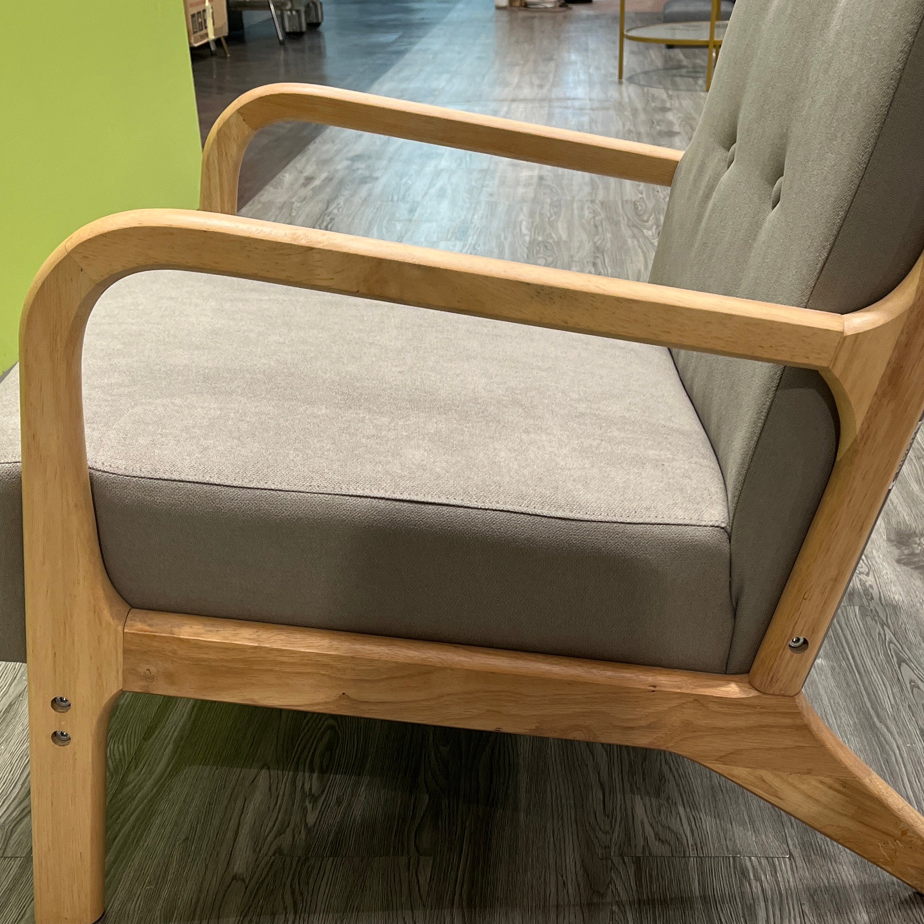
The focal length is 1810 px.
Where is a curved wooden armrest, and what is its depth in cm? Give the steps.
Pixel: (307, 267)
Edges: (20, 432), (881, 311)
Span in pixels = √((881 - 20)² + (432 - 311)²) = 869 px
Real span ≈ 55.5 cm
Depth = focal length · real span / span in pixels = 1810 · 55.5 / 869 = 115.6 cm
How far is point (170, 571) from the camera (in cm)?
126.4
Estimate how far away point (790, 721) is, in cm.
130.7
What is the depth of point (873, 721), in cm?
163.8
